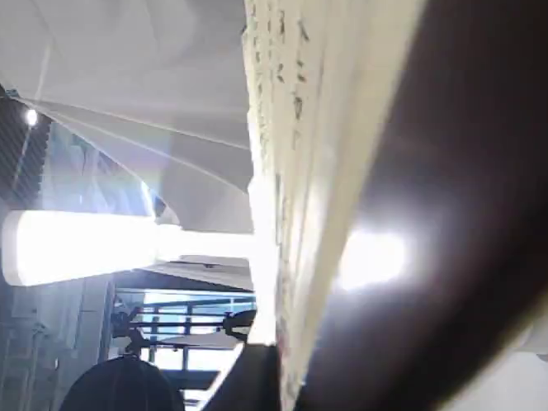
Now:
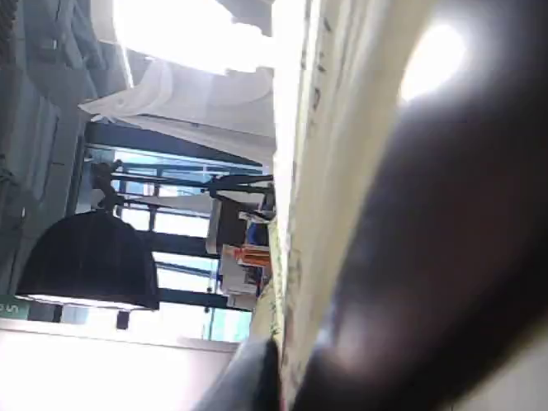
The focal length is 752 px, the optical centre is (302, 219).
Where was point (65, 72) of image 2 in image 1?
hidden
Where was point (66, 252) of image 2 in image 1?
[95, 401]
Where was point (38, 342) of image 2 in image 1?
out of view
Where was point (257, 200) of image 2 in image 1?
hidden
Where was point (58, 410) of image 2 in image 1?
out of view
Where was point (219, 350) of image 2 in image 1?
out of view
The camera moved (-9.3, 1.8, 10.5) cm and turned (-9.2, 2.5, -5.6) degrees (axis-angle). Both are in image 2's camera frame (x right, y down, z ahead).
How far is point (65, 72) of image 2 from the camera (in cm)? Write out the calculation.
In image 1: hidden, so can't triangulate
Depth ≈ 544.3 cm
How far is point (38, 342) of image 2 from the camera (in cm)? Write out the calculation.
In image 1: out of view, so can't triangulate
Depth ≈ 369.0 cm
